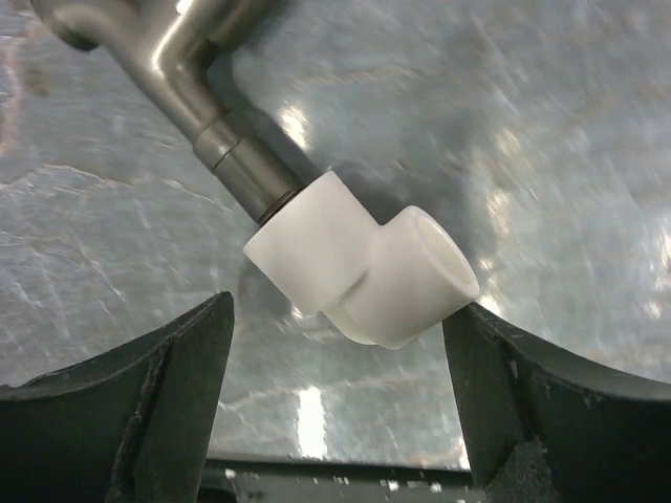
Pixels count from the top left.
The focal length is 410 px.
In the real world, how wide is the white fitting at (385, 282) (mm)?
56 mm
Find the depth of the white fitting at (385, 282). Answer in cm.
Approximately 12.1 cm.
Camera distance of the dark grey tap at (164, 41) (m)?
0.121 m or so.
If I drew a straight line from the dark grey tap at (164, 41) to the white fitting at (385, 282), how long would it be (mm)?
Somewhere around 97 mm.
